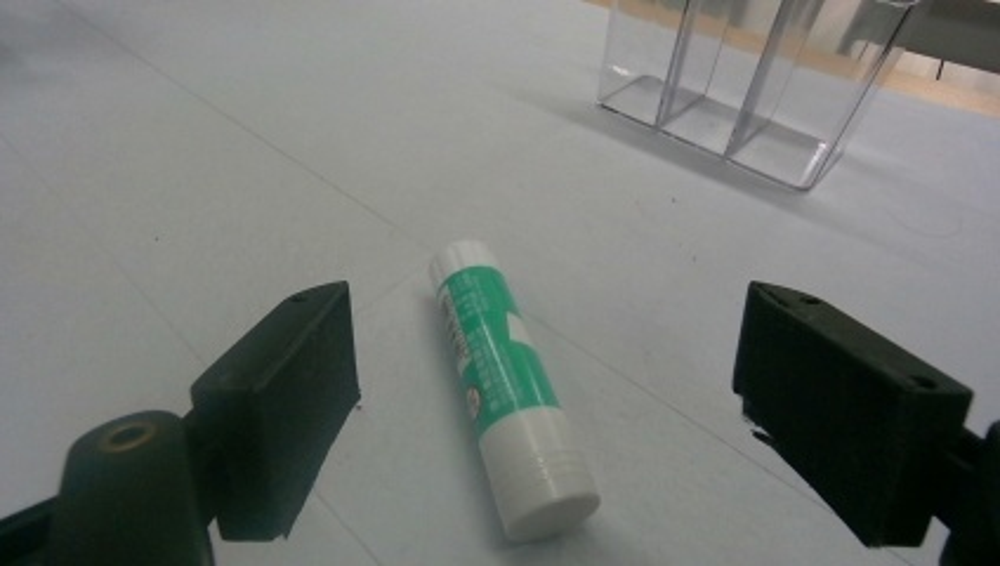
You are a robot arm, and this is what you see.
Q: I'm curious how wide the green-and-white glue stick tube at <545, 498> is. No need to be exact.
A: 0.02 m
Q: what length is the green-and-white glue stick tube at <545, 498>
No need to be exact.
A: 0.10 m
Q: Find the distance between the green-and-white glue stick tube at <545, 498> and the camera. No need to be exact.
A: 0.13 m
